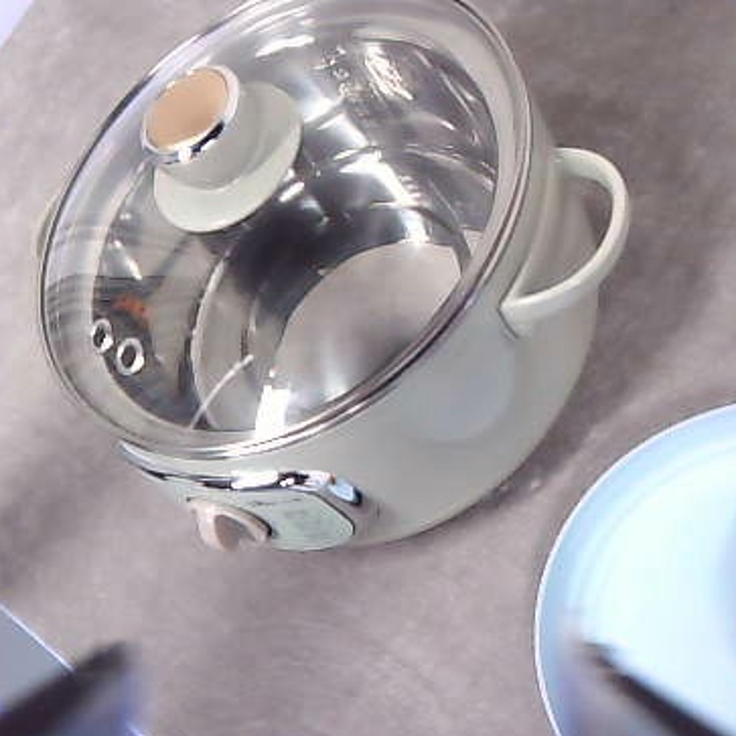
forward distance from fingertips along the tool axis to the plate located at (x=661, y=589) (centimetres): 23.9
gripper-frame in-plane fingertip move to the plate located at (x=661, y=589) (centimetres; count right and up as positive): 13.5, -11.5
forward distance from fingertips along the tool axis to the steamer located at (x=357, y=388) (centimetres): 21.8
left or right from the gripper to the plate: right
